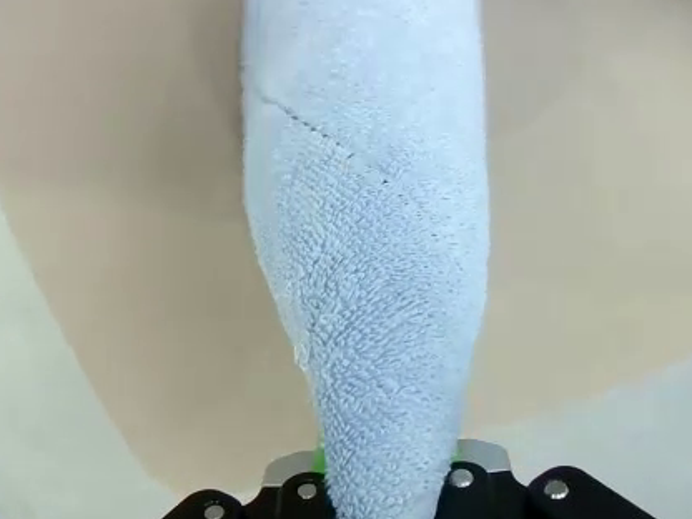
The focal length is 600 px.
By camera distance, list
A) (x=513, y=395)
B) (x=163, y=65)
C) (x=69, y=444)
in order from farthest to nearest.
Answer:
(x=69, y=444) > (x=513, y=395) > (x=163, y=65)

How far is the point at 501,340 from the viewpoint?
34.1 cm

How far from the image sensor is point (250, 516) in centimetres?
10.6

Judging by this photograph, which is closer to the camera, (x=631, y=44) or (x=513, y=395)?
(x=631, y=44)

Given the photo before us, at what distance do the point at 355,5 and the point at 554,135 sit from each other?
18.1cm

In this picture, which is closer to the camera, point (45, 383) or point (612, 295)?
point (612, 295)

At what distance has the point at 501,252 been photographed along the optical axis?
1.022ft

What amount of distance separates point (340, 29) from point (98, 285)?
0.20m

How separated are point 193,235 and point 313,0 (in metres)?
0.16

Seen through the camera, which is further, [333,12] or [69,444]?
[69,444]

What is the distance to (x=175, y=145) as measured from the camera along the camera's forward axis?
0.840 feet

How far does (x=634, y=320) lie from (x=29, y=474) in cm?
168.7

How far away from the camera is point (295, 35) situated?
137 mm

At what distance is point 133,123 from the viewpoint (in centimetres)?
24.8

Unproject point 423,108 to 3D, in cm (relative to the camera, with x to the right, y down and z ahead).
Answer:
(1.7, -3.3, 12.9)

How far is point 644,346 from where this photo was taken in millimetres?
368

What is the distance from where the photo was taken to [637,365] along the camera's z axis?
1.232ft

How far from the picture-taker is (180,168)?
26.2 centimetres

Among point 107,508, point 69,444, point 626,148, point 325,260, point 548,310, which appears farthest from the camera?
point 107,508

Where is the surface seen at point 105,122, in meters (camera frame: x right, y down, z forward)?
(-0.105, -0.060, 0.245)

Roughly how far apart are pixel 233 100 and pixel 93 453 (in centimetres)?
150.6

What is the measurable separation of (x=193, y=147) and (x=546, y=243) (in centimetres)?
18.9

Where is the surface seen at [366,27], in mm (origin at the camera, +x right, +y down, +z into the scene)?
(5, -53, 132)
